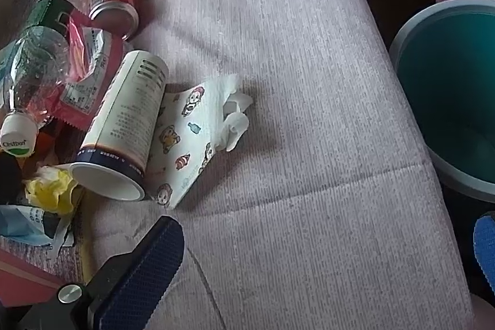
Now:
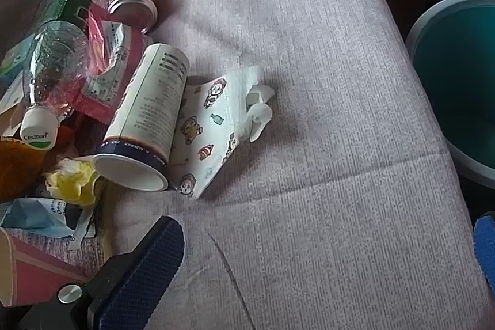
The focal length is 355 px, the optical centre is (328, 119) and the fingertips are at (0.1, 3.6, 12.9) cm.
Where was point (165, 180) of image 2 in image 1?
[141, 190]
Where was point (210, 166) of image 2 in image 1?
[186, 176]
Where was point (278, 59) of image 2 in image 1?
[259, 67]
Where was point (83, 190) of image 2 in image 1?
[60, 199]
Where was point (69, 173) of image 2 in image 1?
[48, 180]
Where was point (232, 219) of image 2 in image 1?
[210, 231]
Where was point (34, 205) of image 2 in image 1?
[14, 212]
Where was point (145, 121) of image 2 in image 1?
[122, 129]
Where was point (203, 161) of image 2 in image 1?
[180, 171]
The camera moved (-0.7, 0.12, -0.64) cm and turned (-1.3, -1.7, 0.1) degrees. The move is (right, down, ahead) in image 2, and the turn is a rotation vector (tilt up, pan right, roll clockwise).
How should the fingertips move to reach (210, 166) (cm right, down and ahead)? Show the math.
Match in image 1: (186, 176)
Lens distortion: too large to triangulate
Depth by eye ≈ 23.4 cm
Right of the camera ≈ -8.1 cm
Down from the camera ≈ 3.3 cm
Offset = (right, down, depth) − fingertips = (-8.1, 3.3, 23.4) − (0.1, 3.6, 12.9) = (-8.2, -0.3, 10.5) cm
Would the fingertips close on that exact spot? no
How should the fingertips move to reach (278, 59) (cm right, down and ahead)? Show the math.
Match in image 1: (259, 67)
Lens distortion: small
Corrected for the turn = (259, 67) rotated by (1.3, 1.7, -0.1) degrees = (270, 59)
Parallax in x = 270 − 278 = -8 px, too small to triangulate
Depth by eye ≈ 29.0 cm
Right of the camera = (x − centre x) × depth ÷ focal length = (278 − 328) × 29.0 ÷ 355 = -4.1 cm
Down from the camera = (y − centre y) × depth ÷ focal length = (59 − 119) × 29.0 ÷ 355 = -4.9 cm
Offset = (right, down, depth) − fingertips = (-4.1, -4.9, 29.0) − (0.1, 3.6, 12.9) = (-4.2, -8.5, 16.1) cm
Would the fingertips close on that exact spot? no
